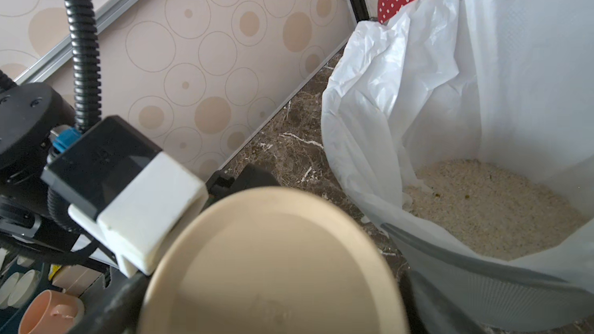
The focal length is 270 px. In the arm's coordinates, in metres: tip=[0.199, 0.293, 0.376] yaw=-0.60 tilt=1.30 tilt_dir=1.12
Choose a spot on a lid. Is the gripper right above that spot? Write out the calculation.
Lid: pixel (273, 291)
Spot straight below the gripper: (276, 287)
Offset right in the picture ≈ 0.007 m
Offset up in the picture ≈ -0.006 m
Picture right, in the arm's axes = (cos(yaw), sin(yaw)) = (cos(-0.60), sin(-0.60)) = (0.825, -0.565)
Picture up, in the arm's axes = (-sin(yaw), cos(yaw)) = (0.565, 0.825)
Move = offset right × picture right + offset up × picture up = 0.007 × (0.825, -0.565) + (-0.006) × (0.565, 0.825) = (0.002, -0.009) m
New position = tip + move = (0.199, 0.293) + (0.002, -0.009) = (0.201, 0.284) m
Distance to move = √(0.002² + (-0.009)²) = 0.009 m
Lined up (within 0.02 m)? 0.009 < 0.02, so yes
